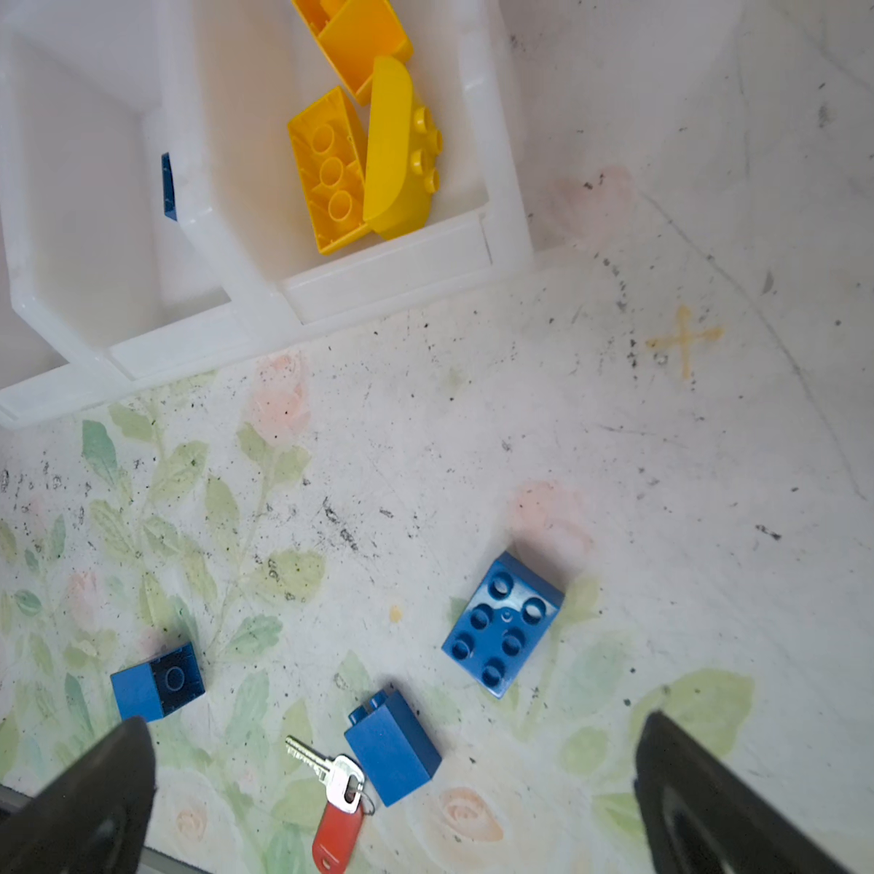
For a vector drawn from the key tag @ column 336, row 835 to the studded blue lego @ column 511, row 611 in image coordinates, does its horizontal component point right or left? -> Right
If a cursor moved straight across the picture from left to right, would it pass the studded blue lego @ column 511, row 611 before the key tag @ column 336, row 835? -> No
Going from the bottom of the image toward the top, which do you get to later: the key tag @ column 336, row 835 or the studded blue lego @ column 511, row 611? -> The studded blue lego
